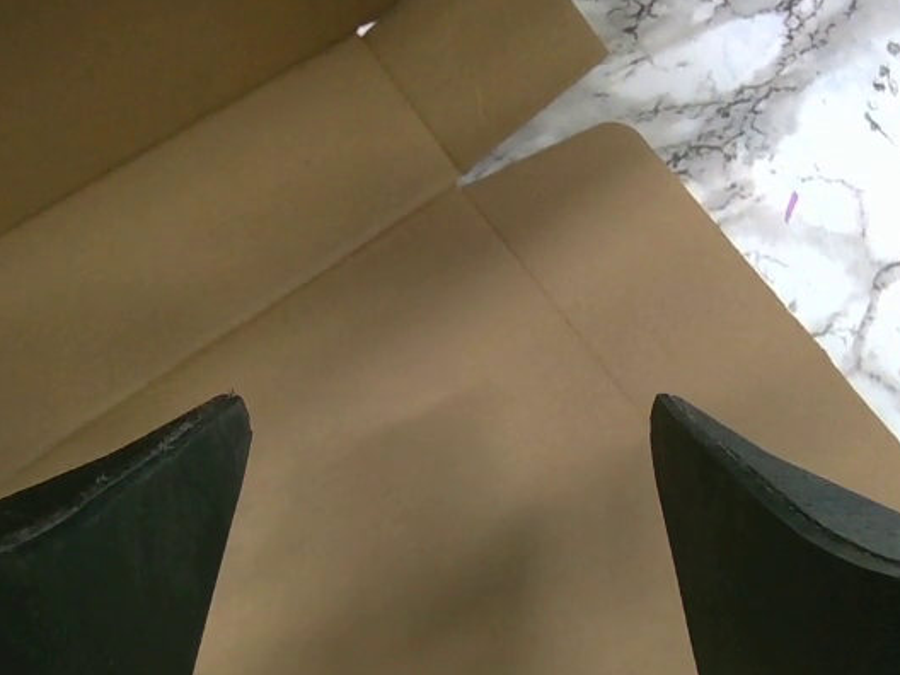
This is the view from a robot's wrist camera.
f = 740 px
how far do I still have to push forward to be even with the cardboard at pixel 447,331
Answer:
roughly 5.7 centimetres
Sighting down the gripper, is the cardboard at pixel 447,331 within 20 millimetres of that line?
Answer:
no
